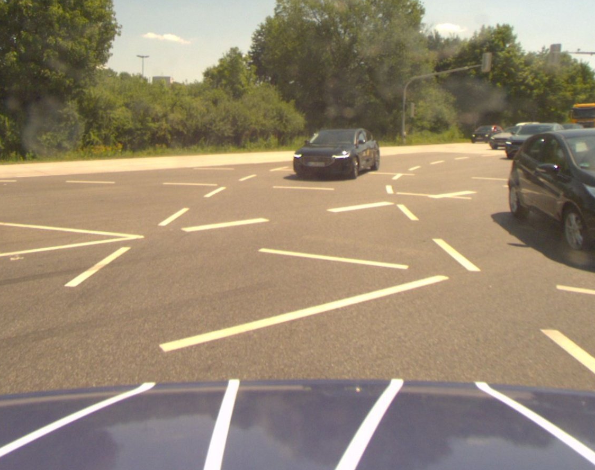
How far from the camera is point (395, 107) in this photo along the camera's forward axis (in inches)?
1783

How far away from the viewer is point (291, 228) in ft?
26.9

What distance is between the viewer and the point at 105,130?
85.9 ft

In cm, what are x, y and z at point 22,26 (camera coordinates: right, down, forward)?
(-1437, -1066, 2206)

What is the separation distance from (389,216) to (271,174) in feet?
23.8

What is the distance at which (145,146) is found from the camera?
2767 cm

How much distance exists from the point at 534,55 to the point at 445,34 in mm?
10800

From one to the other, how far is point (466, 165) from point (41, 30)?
68.7ft

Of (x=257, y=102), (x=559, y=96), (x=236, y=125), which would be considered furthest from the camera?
(x=559, y=96)

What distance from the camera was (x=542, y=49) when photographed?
206 feet

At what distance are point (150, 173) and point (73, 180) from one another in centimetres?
296

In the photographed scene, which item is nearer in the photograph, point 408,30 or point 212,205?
point 212,205

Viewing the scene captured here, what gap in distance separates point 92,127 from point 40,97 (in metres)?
3.36

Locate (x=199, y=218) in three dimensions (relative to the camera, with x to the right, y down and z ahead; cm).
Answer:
(-187, -32, 900)

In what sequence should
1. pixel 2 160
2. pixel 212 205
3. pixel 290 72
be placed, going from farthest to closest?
pixel 290 72
pixel 2 160
pixel 212 205

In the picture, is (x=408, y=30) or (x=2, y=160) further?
(x=408, y=30)

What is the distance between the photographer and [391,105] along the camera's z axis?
151ft

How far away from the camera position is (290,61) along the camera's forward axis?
126 feet

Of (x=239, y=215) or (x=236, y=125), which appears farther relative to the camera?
(x=236, y=125)

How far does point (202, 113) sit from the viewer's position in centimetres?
2968

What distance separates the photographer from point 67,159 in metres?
22.4

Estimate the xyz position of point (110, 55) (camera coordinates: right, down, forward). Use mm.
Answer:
(-11753, -11096, 27625)

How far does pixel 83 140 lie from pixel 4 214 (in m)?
18.3
